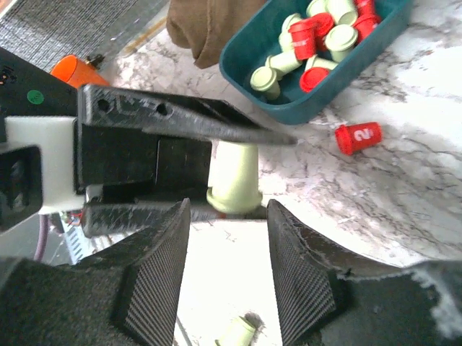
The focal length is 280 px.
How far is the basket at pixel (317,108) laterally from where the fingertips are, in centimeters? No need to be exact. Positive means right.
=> +11
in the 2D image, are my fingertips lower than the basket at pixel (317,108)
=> yes
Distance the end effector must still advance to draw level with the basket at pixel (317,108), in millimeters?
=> 206
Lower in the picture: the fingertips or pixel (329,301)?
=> pixel (329,301)
